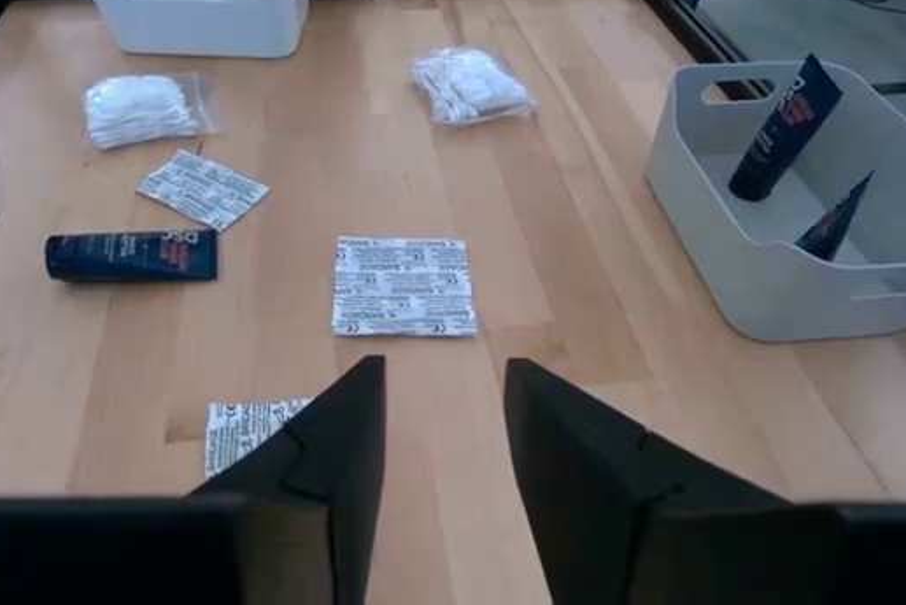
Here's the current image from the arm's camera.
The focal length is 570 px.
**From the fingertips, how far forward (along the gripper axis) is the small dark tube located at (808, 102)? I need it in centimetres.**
29.2 centimetres forward.

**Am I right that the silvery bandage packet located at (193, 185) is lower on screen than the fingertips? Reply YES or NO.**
NO.

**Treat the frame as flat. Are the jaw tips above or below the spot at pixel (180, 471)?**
In the frame, the jaw tips are above the spot at pixel (180, 471).

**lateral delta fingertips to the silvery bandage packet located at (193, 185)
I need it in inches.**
For the silvery bandage packet located at (193, 185): 6.6 inches left.

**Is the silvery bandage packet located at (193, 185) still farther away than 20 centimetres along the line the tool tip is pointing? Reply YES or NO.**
YES

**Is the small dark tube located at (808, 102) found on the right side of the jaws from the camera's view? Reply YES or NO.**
YES

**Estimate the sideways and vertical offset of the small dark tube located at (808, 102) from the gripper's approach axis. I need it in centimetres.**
In the end effector's frame, pointing the fingers straight at the small dark tube located at (808, 102) calls for a shift of 25.7 centimetres right and 4.0 centimetres up.

